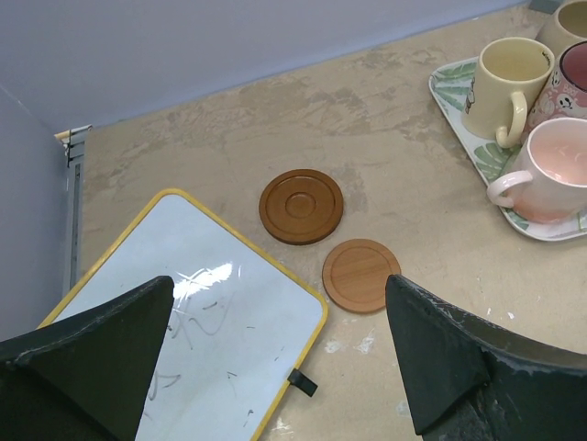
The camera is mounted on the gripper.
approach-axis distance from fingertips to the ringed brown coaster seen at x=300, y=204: 25.2 centimeters
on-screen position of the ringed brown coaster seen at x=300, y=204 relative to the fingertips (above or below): above
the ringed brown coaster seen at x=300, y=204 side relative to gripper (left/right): right
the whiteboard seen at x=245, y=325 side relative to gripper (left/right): left
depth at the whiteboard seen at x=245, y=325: 34.4 centimeters
